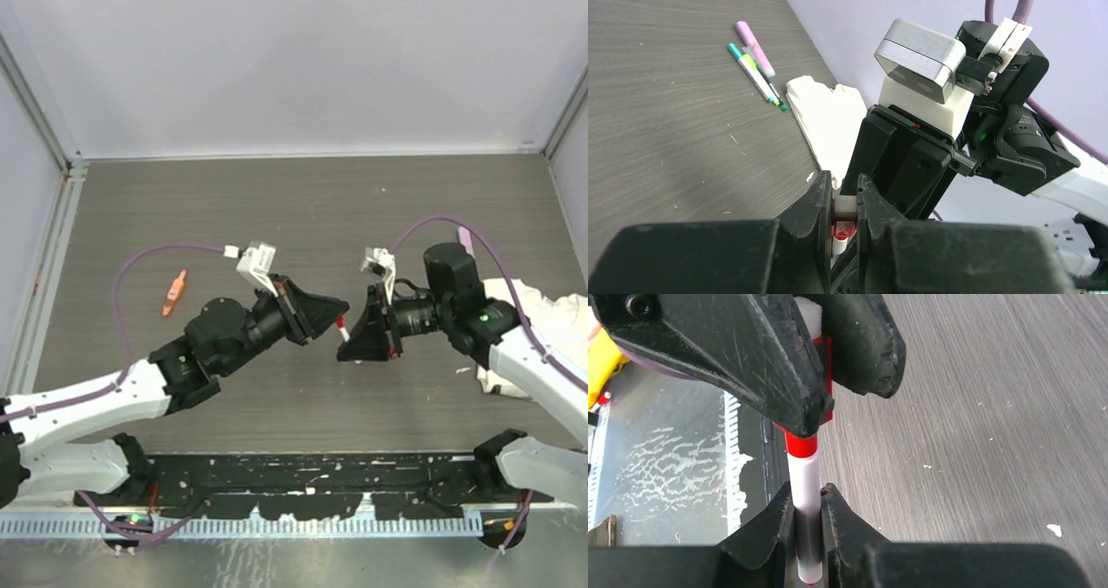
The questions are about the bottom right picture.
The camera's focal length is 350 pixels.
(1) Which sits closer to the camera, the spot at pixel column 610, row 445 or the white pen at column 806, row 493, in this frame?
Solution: white pen at column 806, row 493
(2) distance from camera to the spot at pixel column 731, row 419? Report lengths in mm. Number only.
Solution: 469
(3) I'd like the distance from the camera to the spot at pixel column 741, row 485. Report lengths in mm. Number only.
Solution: 420
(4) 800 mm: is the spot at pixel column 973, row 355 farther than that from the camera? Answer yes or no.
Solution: no
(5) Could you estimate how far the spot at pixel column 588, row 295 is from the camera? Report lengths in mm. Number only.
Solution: 95
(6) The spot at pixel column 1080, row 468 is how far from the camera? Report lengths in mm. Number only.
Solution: 267
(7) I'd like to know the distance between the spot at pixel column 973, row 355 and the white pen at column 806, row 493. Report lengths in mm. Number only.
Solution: 277
